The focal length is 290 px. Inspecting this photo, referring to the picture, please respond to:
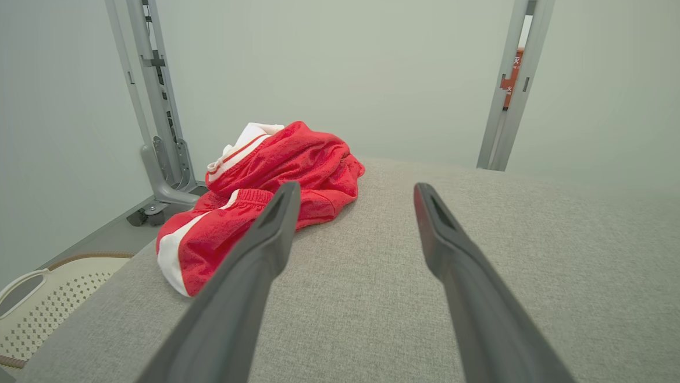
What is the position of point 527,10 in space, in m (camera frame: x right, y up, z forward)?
(0.441, 0.425, 0.620)

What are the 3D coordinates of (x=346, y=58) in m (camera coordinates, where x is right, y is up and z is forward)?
(0.019, 0.363, 0.756)

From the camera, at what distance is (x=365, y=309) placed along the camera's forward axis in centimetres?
25.5

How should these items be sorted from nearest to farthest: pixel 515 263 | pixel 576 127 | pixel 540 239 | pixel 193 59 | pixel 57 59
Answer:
pixel 515 263 < pixel 540 239 < pixel 57 59 < pixel 576 127 < pixel 193 59

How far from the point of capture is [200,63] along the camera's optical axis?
848mm

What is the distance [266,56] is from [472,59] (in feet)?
1.832

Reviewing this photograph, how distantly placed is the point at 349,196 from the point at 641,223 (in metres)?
0.388

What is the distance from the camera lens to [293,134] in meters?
0.346

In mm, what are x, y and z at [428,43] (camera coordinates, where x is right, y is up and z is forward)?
(227, 376, 696)

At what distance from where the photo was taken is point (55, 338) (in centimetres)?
24.8

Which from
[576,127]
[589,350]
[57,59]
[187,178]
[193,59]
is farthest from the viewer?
[187,178]

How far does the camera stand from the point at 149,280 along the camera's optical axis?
290 millimetres

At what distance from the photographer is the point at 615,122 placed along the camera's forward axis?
26.61 inches

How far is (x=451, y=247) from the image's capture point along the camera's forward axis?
7.8 cm

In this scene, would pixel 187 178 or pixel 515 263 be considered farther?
pixel 187 178

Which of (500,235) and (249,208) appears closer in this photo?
(249,208)

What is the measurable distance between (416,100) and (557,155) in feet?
1.356

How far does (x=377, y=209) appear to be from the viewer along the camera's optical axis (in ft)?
1.231

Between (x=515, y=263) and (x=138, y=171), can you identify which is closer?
(x=515, y=263)

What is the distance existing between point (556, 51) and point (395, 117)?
41.4cm

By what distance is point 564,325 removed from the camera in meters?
0.234

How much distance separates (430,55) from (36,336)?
3.448 ft

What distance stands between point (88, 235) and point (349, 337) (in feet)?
2.784
